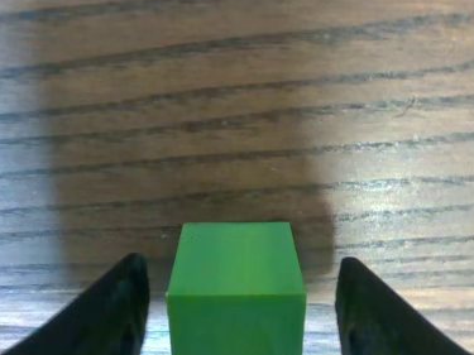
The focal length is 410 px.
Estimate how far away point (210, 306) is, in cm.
7.8
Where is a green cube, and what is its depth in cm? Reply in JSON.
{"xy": [235, 296], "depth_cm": 7.7}
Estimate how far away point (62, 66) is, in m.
0.093
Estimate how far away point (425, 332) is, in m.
0.062
